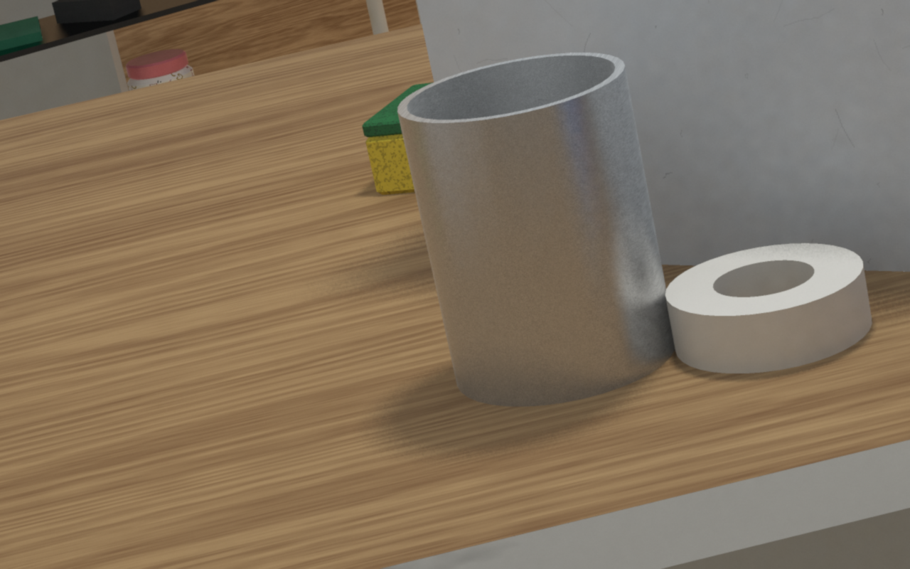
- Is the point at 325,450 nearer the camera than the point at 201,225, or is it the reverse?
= point at 325,450
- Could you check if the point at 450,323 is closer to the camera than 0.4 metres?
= No.
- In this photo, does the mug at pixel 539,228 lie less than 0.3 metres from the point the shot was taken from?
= No.
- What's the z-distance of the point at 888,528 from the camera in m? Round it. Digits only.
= 0.29
